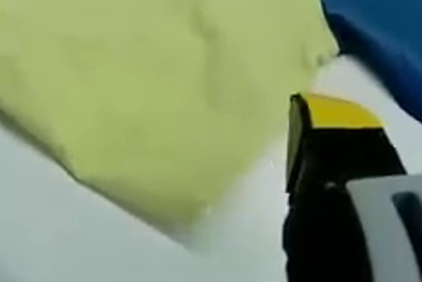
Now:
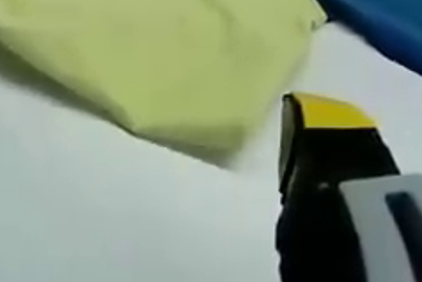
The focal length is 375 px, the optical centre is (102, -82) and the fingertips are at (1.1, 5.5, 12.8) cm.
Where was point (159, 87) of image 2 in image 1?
[117, 127]
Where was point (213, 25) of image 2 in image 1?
[198, 49]
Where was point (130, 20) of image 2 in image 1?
[93, 36]
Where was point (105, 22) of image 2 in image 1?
[65, 36]
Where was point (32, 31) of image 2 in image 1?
out of view
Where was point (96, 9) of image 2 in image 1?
[57, 19]
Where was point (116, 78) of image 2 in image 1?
[67, 112]
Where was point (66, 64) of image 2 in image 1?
[10, 90]
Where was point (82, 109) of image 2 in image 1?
[30, 143]
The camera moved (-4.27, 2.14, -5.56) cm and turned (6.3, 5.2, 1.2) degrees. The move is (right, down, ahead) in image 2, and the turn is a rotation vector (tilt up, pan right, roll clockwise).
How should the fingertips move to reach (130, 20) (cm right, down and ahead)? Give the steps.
Match in image 1: (93, 36)
Lens distortion: small
Corrected for the turn = (93, 36) rotated by (-6.3, -5.2, -1.2) degrees = (61, 85)
Shift in x = 61 - 130 = -69 px
Pixels from centre = 61 - 102 = -41 px
Depth = (focal length × move right - pixels from centre × move ahead) / shift = (375 × (-4.27) - (-41) × (-5.56)) / (-69) = (-1601.25 - 227.96) / (-69) = -1829.21 / (-69) = 26.5 cm
Right of the camera ≈ 2.0 cm
Down from the camera ≈ 7.4 cm
From the fingertips = (right, down, depth) - fingertips = (2.0, 7.4, 26.5) - (1.1, 5.5, 12.8) = (0.9, 1.9, 13.7) cm
Between the fingers? no
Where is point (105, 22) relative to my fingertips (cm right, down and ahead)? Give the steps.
Match in image 1: (65, 36)
Lens distortion: small
Corrected for the turn = (65, 36) rotated by (-6.3, -5.2, -1.2) degrees = (31, 86)
Shift in x = 31 - 105 = -74 px
Pixels from centre = 31 - 102 = -71 px
Depth = (focal length × move right - pixels from centre × move ahead) / shift = (375 × (-4.27) - (-71) × (-5.56)) / (-74) = (-1601.25 - 394.76) / (-74) = -1996.01 / (-74) = 27.0 cm
Right of the camera = (x - centre x) × depth / focal length = (105 - 102) × 27.0 / 375 = 0.2 cm
Down from the camera = (y - centre y) × depth / focal length = (22 - (-82)) × 27.0 / 375 = 7.5 cm
From the fingertips = (right, down, depth) - fingertips = (0.2, 7.5, 27.0) - (1.1, 5.5, 12.8) = (-0.9, 2.0, 14.2) cm
Between the fingers? no
